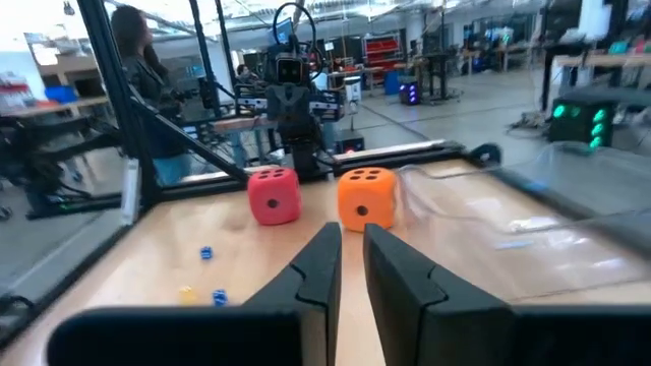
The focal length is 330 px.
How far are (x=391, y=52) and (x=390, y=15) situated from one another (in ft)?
1.667

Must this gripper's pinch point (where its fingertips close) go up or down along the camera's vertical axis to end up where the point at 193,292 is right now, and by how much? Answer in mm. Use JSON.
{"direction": "down", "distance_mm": 119}

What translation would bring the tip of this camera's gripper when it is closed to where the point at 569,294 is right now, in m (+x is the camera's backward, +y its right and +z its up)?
(-0.222, 0.238, -0.095)

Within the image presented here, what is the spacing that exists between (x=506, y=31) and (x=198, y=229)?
5724mm

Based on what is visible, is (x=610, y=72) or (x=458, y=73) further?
(x=458, y=73)

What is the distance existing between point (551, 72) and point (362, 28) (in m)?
2.551

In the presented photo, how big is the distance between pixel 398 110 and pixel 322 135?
4686 mm

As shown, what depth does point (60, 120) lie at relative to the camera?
78.2cm

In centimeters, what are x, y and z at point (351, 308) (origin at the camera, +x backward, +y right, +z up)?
(-35.5, 3.0, -13.6)

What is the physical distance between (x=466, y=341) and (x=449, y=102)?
228.78 inches

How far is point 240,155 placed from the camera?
2.041 meters

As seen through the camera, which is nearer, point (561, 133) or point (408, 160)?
point (408, 160)

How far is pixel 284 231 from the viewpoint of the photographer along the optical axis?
546mm

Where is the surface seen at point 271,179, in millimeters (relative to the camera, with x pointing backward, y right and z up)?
(-547, -87, 5)

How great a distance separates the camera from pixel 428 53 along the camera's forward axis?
5032 millimetres

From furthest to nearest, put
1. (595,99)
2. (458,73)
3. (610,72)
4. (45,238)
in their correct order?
(458,73), (610,72), (595,99), (45,238)

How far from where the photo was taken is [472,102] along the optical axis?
203.96 inches

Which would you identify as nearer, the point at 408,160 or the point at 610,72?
the point at 408,160

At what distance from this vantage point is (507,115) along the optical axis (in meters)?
4.658

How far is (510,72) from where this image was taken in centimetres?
507.2

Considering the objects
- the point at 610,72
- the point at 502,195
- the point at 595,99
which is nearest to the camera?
the point at 502,195

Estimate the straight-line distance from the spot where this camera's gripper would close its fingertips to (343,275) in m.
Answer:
0.320

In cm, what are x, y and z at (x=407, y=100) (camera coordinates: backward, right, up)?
(-524.4, 132.6, 130.7)

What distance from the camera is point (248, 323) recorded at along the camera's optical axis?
0.116ft

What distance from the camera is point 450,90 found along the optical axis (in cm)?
521.7

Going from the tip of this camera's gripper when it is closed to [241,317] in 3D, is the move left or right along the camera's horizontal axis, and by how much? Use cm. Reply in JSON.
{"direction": "left", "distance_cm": 1.9}

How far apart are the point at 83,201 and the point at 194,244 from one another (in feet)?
1.455
